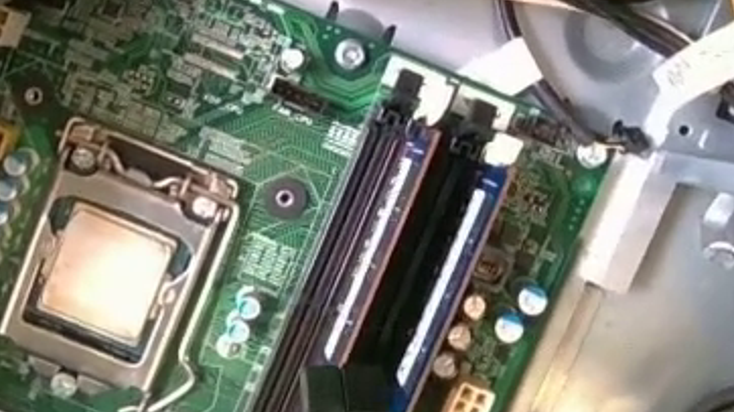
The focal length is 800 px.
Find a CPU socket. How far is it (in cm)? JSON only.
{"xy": [128, 244], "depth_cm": 22.0}
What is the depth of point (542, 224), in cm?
22.4
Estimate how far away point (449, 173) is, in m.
0.206
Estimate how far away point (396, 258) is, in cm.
20.4
